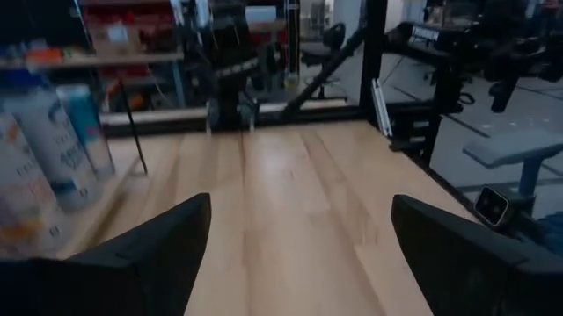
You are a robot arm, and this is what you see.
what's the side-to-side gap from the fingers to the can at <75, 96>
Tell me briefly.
About 11.7 inches left.
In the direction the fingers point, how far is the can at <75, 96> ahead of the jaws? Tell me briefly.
About 11.7 inches.
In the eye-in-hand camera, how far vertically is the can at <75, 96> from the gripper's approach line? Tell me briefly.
Roughly 0.3 inches up.
